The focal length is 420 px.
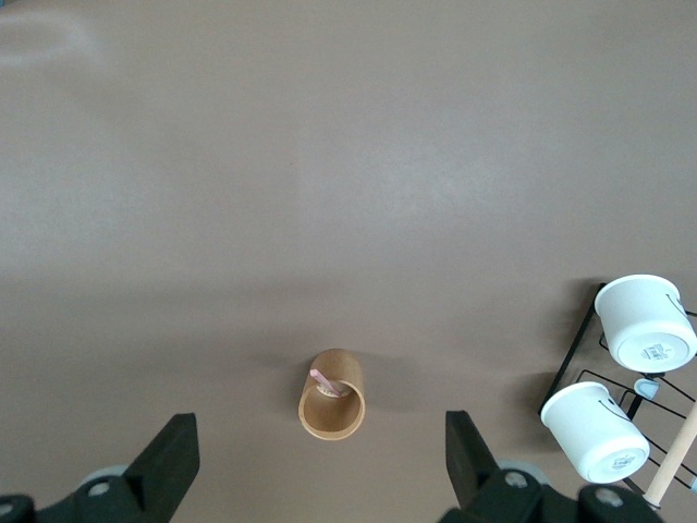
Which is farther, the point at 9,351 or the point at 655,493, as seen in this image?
the point at 9,351

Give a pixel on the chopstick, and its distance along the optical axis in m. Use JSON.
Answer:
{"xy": [323, 380], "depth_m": 0.546}

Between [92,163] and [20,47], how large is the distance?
0.185m

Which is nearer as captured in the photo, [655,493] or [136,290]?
[655,493]

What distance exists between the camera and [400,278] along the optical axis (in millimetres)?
626

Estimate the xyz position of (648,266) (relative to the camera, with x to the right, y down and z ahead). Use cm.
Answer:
(44.2, 0.5, 62.0)

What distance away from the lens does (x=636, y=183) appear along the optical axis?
1.996 ft

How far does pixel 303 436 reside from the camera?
65.2 centimetres

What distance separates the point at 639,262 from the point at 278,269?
1.760 ft

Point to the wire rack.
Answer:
(569, 356)

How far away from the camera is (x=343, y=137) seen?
605mm

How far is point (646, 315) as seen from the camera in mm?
496

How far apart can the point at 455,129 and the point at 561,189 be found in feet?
0.583

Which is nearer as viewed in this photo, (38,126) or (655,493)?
(655,493)

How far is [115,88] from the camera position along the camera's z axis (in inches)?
23.61

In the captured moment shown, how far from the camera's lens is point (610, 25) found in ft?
1.923

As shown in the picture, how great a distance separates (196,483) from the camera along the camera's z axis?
66.0 cm

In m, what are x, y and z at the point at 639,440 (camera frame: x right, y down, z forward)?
(0.333, 0.205, 0.481)

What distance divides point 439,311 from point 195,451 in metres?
0.516
